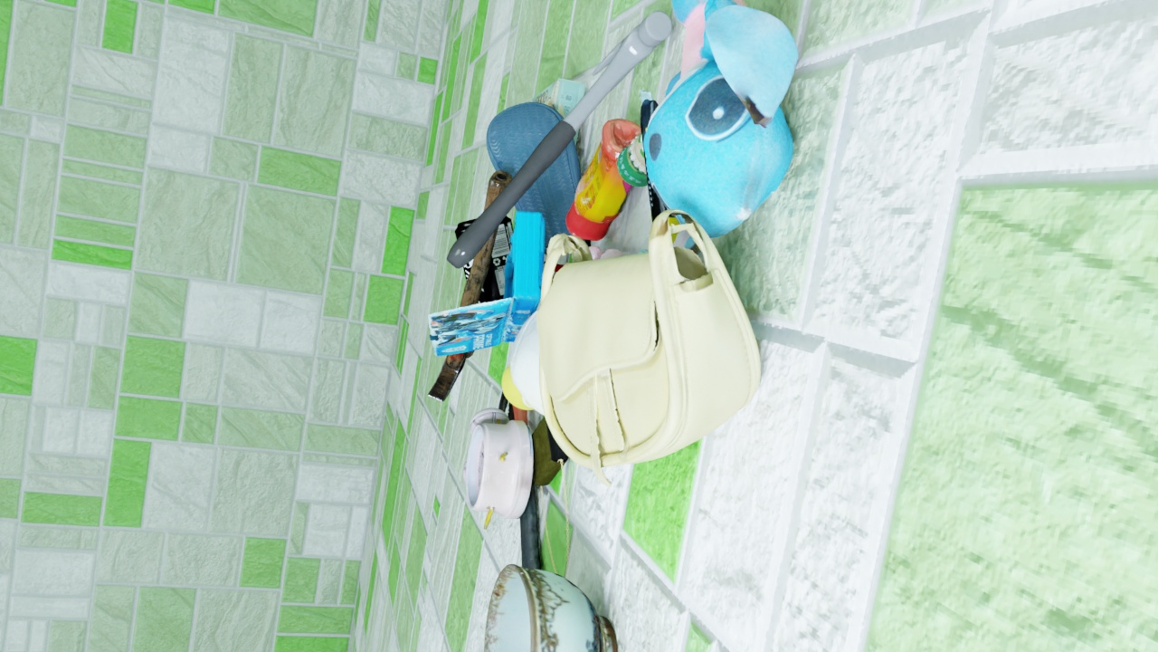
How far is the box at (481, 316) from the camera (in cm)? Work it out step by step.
Edges: (544, 221), (435, 352)
Real size ~ 18.8 cm
Size in the image = sqrt((544 - 435)**2 + (352 - 221)**2) = 170 px
Focal length ~ 830 px
Depth = focal length * real size / size in the image = 830 * 18.8 / 170 = 91.8 cm
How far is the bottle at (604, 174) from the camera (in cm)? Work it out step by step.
Edges: (632, 122), (581, 239)
Real size ~ 13.2 cm
Size in the image = sqrt((632 - 581)**2 + (239 - 122)**2) = 128 px
Depth = focal length * real size / size in the image = 830 * 13.2 / 128 = 85.6 cm
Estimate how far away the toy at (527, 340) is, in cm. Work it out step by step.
Edges: (594, 246), (513, 406)
Real size ~ 17.8 cm
Size in the image = sqrt((594 - 513)**2 + (406 - 246)**2) = 179 px
Depth = focal length * real size / size in the image = 830 * 17.8 / 179 = 82.5 cm
